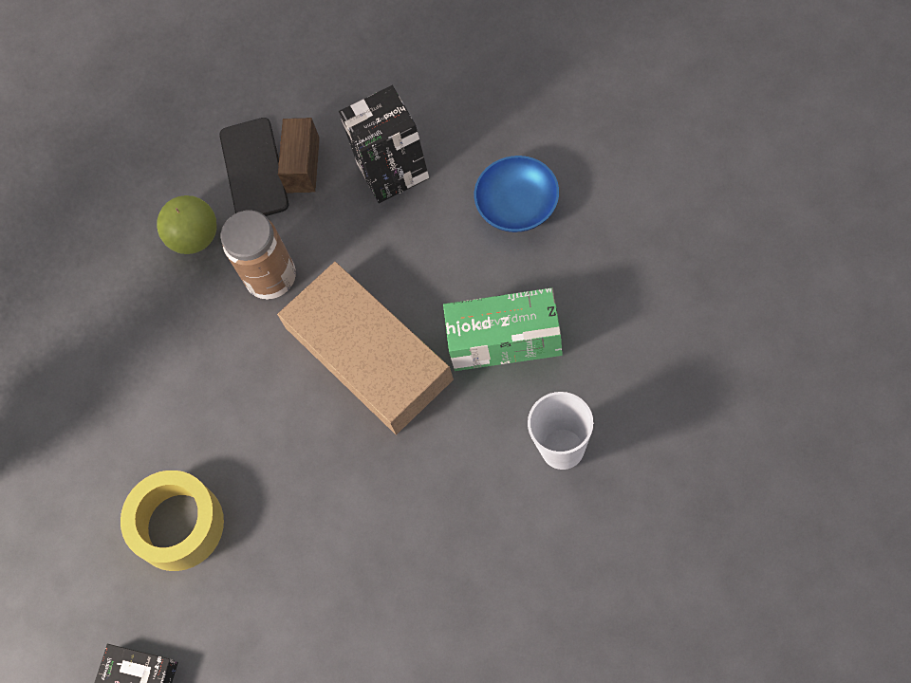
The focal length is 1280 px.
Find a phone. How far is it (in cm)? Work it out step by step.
Pixel: (253, 167)
Edges: (227, 174), (278, 163)
Size in pixels = sqrt((278 - 227)^2 + (174 - 163)^2) = 52 px
True size ≈ 7.0 cm
Distance from the camera = focal length * true size / size in pixels = 1280 * 7.0 / 52 = 172.3 cm
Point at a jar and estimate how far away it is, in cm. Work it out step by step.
Pixel: (258, 254)
Edges: (235, 268), (281, 240)
Size in pixels = sqrt((281 - 235)^2 + (268 - 240)^2) = 54 px
True size ≈ 6.5 cm
Distance from the camera = focal length * true size / size in pixels = 1280 * 6.5 / 54 = 154.1 cm
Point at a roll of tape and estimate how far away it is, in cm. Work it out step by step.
Pixel: (146, 505)
Edges: (136, 485), (207, 557)
Size in pixels = sqrt((207 - 136)^2 + (557 - 485)^2) = 101 px
True size ≈ 12.0 cm
Distance from the camera = focal length * true size / size in pixels = 1280 * 12.0 / 101 = 152.1 cm
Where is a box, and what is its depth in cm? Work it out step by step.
Pixel: (366, 347)
Edges: (305, 287), (426, 404)
Size in pixels = sqrt((426 - 305)^2 + (404 - 287)^2) = 168 px
True size ≈ 21.3 cm
Distance from the camera = focal length * true size / size in pixels = 1280 * 21.3 / 168 = 162.3 cm
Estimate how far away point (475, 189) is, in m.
1.64
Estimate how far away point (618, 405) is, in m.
1.54
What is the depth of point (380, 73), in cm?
175.5
